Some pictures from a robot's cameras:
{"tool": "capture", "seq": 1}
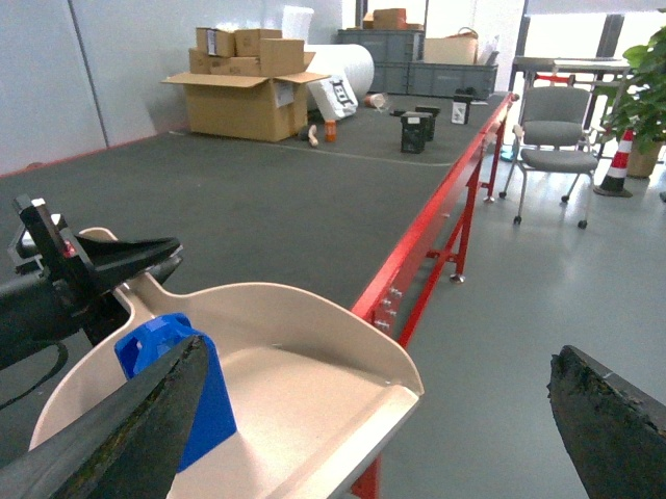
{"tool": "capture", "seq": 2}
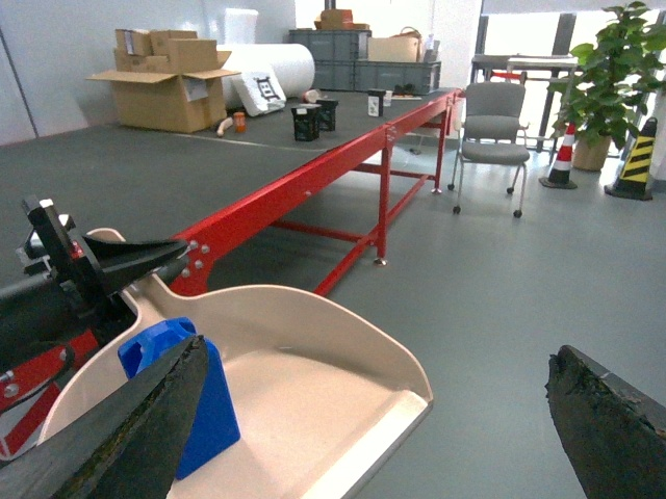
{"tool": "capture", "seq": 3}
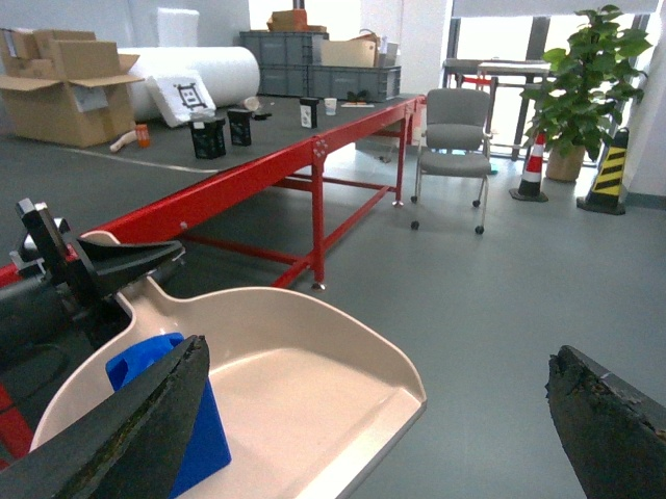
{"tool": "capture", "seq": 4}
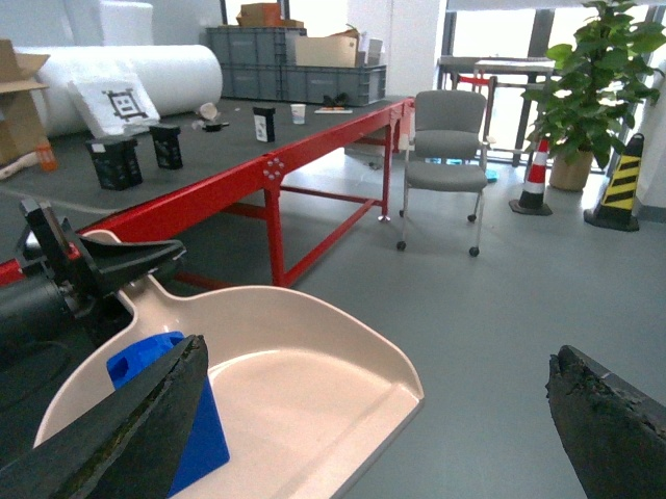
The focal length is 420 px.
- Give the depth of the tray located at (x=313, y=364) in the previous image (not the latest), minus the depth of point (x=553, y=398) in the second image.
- 22.7 centimeters.
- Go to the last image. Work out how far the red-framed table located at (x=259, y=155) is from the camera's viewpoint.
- 142.0 centimeters.
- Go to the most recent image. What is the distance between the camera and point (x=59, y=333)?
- 30.0 centimeters.
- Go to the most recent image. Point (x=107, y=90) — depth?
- 159.1 centimeters.
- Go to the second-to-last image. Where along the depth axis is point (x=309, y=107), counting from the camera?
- 188.6 centimeters.
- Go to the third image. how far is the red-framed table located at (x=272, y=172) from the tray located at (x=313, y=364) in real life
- 120.5 centimeters.
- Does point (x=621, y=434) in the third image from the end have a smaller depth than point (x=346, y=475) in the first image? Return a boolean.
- True
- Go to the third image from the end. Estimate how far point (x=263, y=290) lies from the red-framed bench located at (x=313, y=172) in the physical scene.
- 102.9 centimeters.
